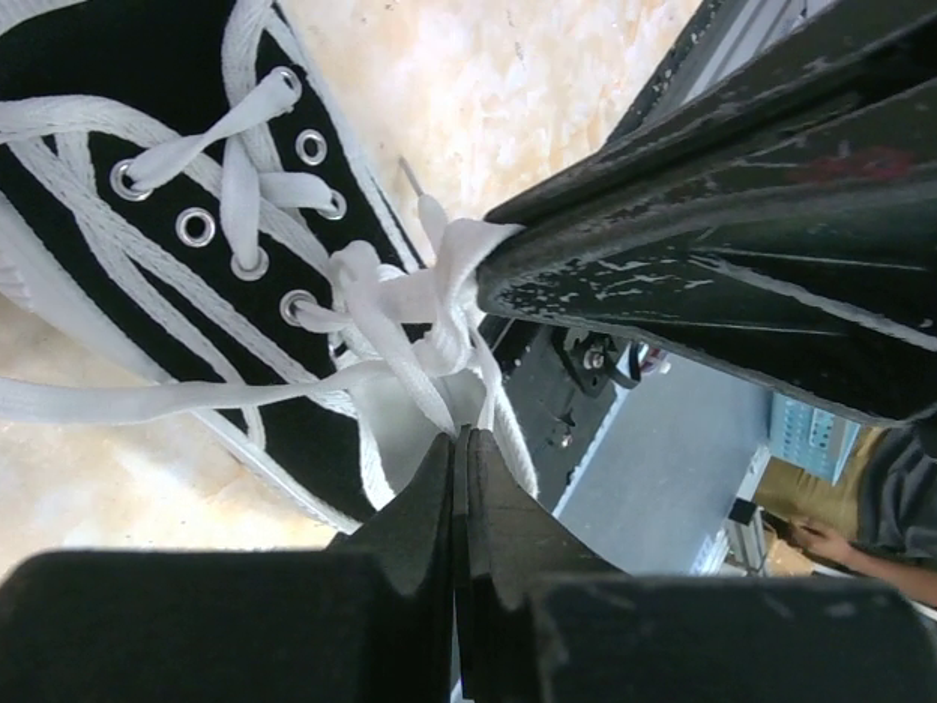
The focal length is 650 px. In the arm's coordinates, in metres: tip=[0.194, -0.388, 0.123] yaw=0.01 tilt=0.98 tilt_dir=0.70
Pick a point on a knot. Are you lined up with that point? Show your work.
Knot: pixel (419, 301)
Spot straight below the gripper: (396, 418)
Gap right in the image ≈ -0.019 m (measured parallel to the ground, though from here the point appears right of the landing spot)
Gap up in the image ≈ 0.037 m
Image right, in the arm's axes = (cos(yaw), sin(yaw)) = (cos(0.01), sin(0.01)) = (1.000, 0.010)
Image up, in the arm's axes = (-sin(yaw), cos(yaw)) = (-0.010, 1.000)
Move = gap right · image right + gap up · image up = -0.019 · (1.000, 0.010) + 0.037 · (-0.010, 1.000) = (-0.019, 0.037) m
Goal = tip + move = (0.194, -0.388) + (-0.019, 0.037) = (0.175, -0.351) m
Length of the move = √((-0.019)² + 0.037²) = 0.042 m
Lined up (within 0.02 m)? 0.042 ≥ 0.02, so no
